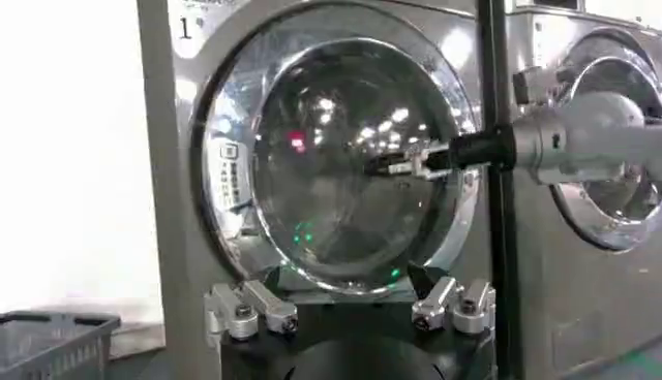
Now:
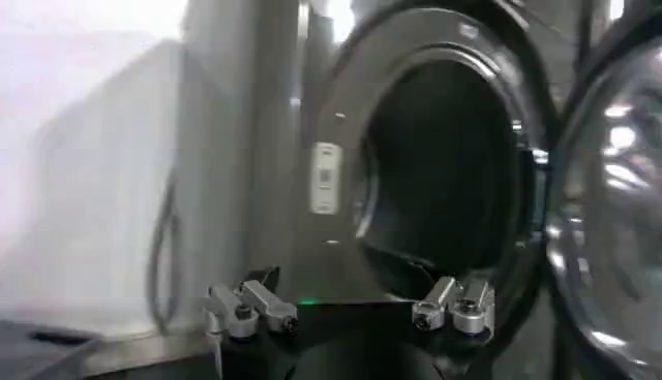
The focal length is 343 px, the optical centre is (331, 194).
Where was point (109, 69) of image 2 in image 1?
[110, 112]
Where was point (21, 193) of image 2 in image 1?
[61, 218]
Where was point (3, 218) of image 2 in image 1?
[53, 238]
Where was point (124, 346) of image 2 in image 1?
[154, 329]
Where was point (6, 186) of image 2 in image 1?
[51, 214]
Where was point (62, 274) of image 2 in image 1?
[100, 276]
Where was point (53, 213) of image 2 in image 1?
[86, 230]
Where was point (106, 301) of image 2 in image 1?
[136, 295]
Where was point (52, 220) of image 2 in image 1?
[86, 236]
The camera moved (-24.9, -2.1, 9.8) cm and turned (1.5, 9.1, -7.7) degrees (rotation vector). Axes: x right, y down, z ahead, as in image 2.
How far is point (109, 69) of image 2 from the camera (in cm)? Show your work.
Match in image 1: (110, 112)
Lens distortion: small
With the camera's turn undone = (110, 112) rotated by (-1.5, -9.1, 7.7) degrees = (40, 76)
Parallax in x = 40 - 109 = -69 px
Pixels from centre = 40 - 331 = -291 px
Depth = (focal length * move right - pixels from centre * move ahead) / parallax = (343 * (-24.9) - (-291) * 9.8) / (-69) = (-8540.7 - (-2851.8)) / (-69) = -5688.9 / (-69) = 82.4 cm
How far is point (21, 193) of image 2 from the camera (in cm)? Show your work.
Match in image 1: (61, 218)
Lens distortion: small
With the camera's turn undone = (61, 218) rotated by (-1.5, -9.1, 7.7) degrees = (-43, 185)
Parallax in x = -43 - 21 = -64 px
Pixels from centre = -43 - 331 = -374 px
Depth = (focal length * move right - pixels from centre * move ahead) / parallax = (343 * (-24.9) - (-374) * 9.8) / (-64) = (-8540.7 - (-3665.2)) / (-64) = -4875.5 / (-64) = 76.2 cm
